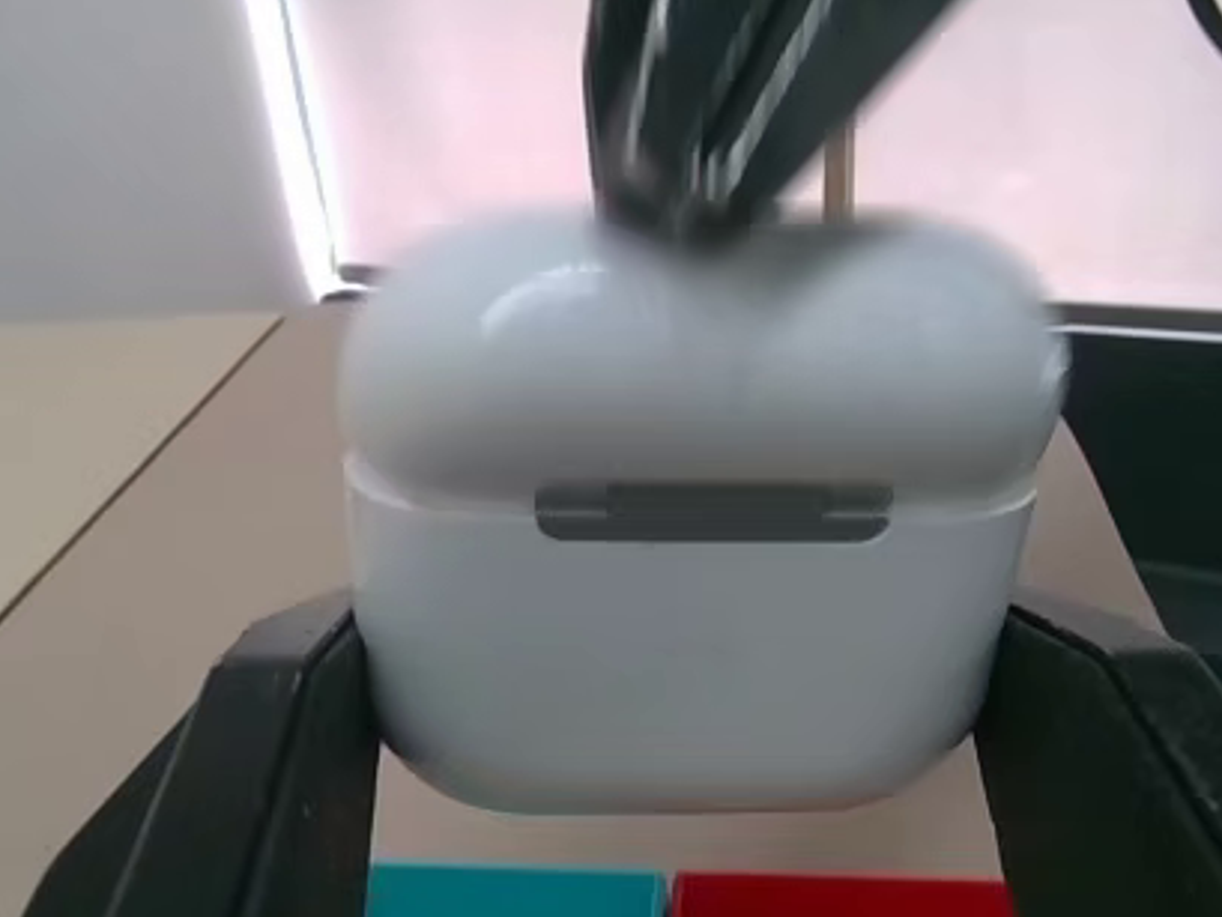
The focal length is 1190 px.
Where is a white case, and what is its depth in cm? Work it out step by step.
Pixel: (628, 452)
Edges: (351, 513), (1029, 513)
Apparent size = 1029 − 351 = 678 px
Real size ≈ 4.7 cm
Depth = focal length × real size / apparent size = 1190 × 4.7 / 678 = 8.2 cm
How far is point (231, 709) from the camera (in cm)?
7.8
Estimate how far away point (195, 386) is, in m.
0.618
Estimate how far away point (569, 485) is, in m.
0.079
